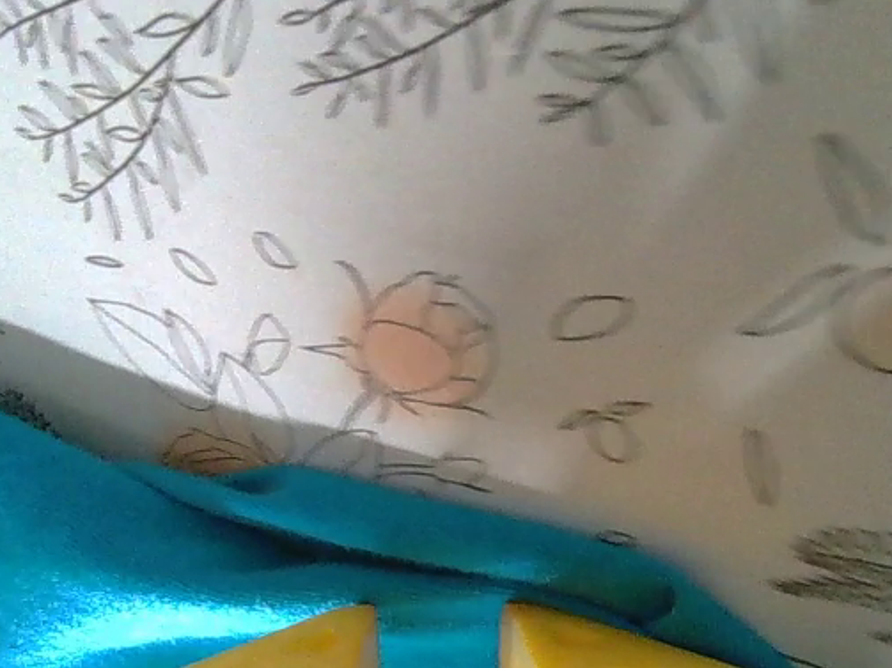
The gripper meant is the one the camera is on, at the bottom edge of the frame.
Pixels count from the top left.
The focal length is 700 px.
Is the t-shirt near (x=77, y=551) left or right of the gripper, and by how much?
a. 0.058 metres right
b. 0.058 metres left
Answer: b
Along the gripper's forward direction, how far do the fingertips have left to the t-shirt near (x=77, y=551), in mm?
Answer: 18 millimetres
